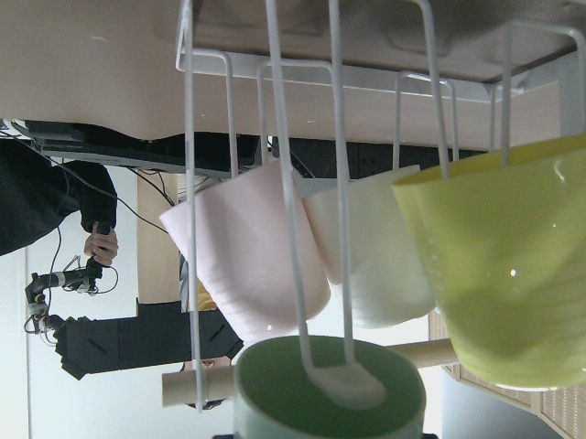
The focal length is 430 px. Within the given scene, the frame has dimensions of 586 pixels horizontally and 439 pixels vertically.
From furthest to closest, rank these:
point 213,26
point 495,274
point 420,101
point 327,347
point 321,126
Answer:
1. point 321,126
2. point 420,101
3. point 213,26
4. point 327,347
5. point 495,274

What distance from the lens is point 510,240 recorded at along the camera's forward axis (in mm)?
135

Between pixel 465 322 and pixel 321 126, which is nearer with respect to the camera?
pixel 465 322

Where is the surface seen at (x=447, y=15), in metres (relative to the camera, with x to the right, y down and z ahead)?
(0.075, -0.101, 0.206)

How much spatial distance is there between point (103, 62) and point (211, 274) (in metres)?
0.159

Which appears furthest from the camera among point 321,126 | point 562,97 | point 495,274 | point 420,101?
point 321,126

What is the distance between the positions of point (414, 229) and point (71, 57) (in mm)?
225

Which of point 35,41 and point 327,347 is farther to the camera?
point 35,41

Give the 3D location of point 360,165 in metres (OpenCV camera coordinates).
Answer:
(0.085, -0.072, 0.541)

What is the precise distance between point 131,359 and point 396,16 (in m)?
1.001

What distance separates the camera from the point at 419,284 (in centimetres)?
22.7

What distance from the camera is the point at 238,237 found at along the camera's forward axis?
196 millimetres

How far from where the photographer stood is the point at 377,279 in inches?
8.84

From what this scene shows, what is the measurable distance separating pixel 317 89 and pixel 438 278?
20.5 cm

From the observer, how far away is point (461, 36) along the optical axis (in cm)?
23.0

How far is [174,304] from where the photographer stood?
1.043m

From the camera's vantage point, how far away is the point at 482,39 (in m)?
0.234

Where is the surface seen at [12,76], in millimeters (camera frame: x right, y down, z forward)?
(-189, -98, 285)

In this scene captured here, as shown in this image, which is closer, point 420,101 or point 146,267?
point 420,101

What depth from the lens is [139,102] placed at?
347 millimetres

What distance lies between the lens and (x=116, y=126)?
1.372 feet

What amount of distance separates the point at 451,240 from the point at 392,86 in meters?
0.172

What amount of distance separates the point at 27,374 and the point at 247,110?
235.1 centimetres
